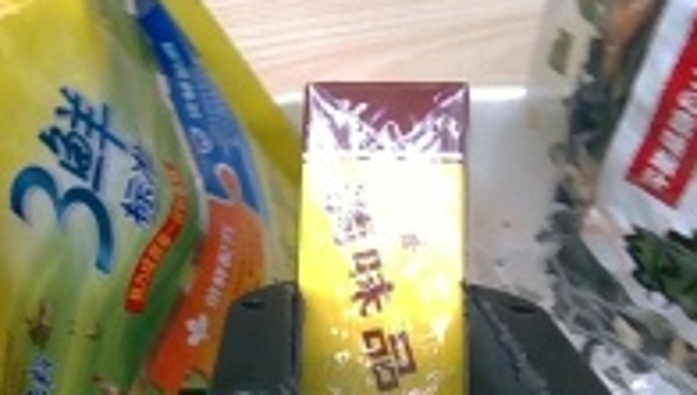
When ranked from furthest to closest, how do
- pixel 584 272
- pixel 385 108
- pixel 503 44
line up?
pixel 503 44
pixel 584 272
pixel 385 108

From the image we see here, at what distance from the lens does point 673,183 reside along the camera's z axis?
0.171 m

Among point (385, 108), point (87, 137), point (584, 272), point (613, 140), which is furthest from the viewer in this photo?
point (584, 272)

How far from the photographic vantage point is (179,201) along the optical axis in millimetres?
162

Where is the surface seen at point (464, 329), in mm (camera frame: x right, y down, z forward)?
(15, 18, 104)

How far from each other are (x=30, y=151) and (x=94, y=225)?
0.73 inches

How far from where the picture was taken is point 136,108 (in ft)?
0.515

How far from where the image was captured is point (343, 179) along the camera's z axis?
4.46 inches

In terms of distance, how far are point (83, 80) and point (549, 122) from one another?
109 millimetres

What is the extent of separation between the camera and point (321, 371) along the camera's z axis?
0.104 metres

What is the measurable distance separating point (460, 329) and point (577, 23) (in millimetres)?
93

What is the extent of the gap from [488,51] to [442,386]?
0.247m

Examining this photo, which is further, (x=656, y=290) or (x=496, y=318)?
(x=656, y=290)

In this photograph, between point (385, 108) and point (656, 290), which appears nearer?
point (385, 108)

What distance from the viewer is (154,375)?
0.153 metres

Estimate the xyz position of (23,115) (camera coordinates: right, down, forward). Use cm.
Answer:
(-5.6, -1.4, 13.2)

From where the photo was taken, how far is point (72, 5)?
5.66 inches

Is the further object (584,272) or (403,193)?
(584,272)

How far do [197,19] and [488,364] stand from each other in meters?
0.139

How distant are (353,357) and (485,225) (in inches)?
5.69

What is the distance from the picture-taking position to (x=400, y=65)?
34.0cm

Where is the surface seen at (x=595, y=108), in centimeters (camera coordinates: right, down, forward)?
(5.4, -1.9, 17.8)

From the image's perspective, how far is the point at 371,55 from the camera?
346 millimetres
